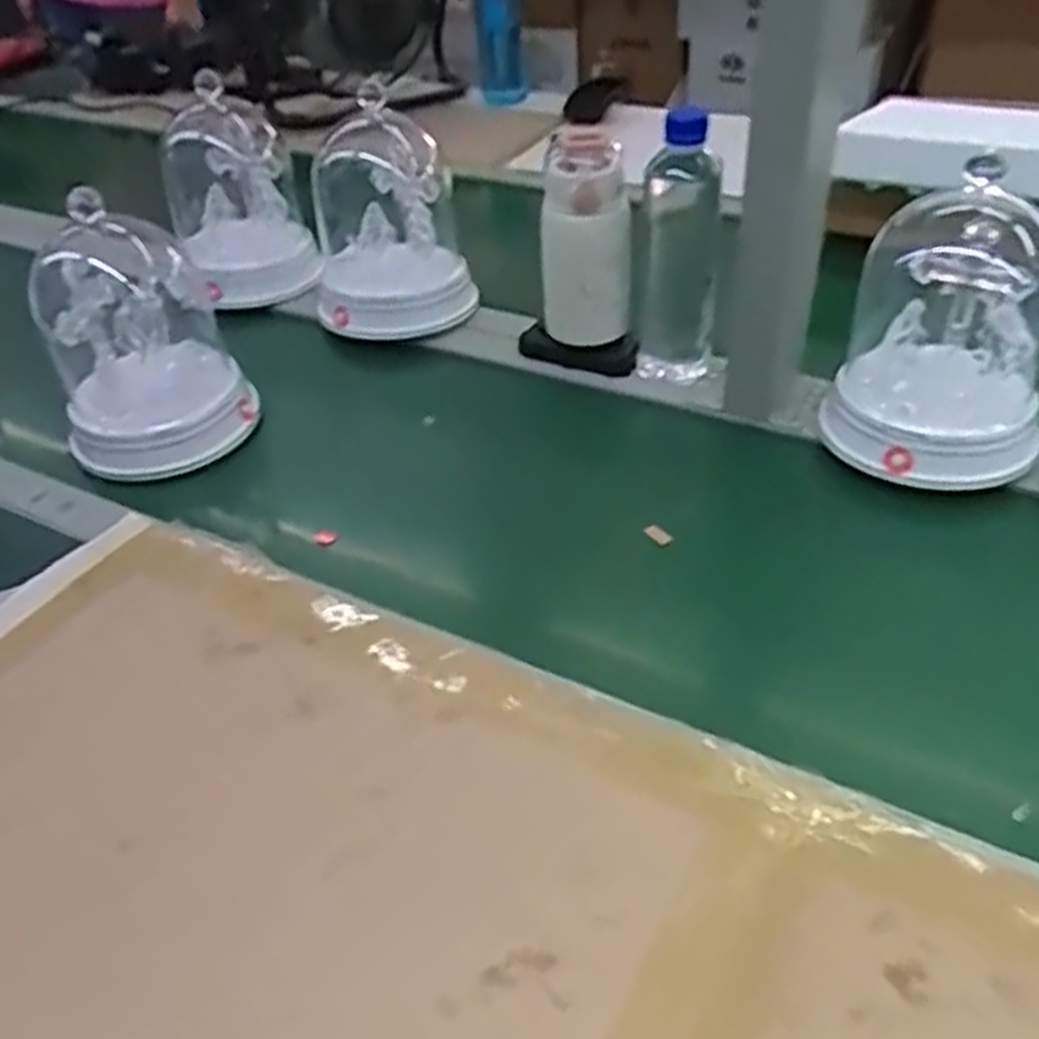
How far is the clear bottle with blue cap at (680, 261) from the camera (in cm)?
74.4
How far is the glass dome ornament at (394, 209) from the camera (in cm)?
85.8
